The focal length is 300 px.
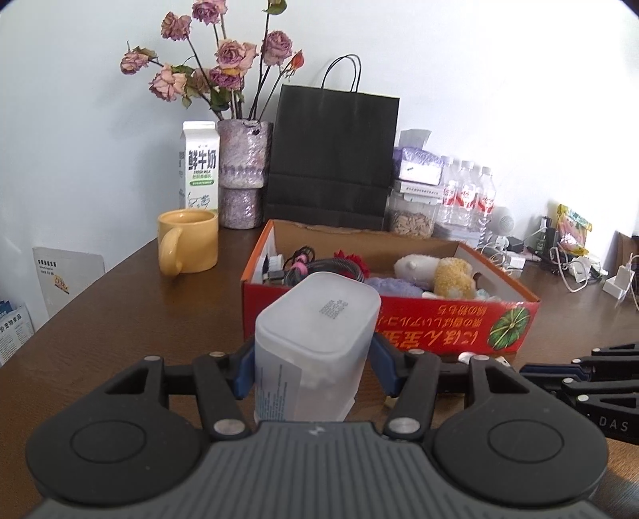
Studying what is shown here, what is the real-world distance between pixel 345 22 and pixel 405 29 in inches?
6.08

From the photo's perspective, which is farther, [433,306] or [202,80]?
[202,80]

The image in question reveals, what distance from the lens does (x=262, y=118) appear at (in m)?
0.630

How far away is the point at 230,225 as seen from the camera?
2.087 feet

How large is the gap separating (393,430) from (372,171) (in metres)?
0.587

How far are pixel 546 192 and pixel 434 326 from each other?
792 millimetres

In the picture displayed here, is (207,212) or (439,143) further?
(439,143)

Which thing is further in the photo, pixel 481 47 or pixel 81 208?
pixel 81 208

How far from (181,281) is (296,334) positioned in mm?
331

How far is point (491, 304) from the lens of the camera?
0.261 m

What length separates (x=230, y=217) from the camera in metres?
0.631

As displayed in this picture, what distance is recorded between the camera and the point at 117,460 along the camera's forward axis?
0.130 feet

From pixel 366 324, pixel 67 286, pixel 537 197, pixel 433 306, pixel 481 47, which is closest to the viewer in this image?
pixel 366 324

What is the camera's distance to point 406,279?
423 millimetres

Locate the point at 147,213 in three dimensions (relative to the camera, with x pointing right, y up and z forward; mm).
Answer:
(-476, 148, 728)

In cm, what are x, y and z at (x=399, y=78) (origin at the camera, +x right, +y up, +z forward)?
(20.0, 46.0, 60.7)

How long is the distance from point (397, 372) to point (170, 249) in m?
0.330

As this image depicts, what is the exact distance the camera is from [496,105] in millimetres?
617

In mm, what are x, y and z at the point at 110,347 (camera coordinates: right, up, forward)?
(-204, -80, 234)

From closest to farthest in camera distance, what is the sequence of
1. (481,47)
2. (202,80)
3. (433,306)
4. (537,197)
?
(433,306) < (202,80) < (481,47) < (537,197)

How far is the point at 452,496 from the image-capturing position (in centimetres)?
3.6

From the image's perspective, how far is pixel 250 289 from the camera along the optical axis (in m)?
0.245

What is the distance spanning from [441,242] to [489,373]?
1.398 ft
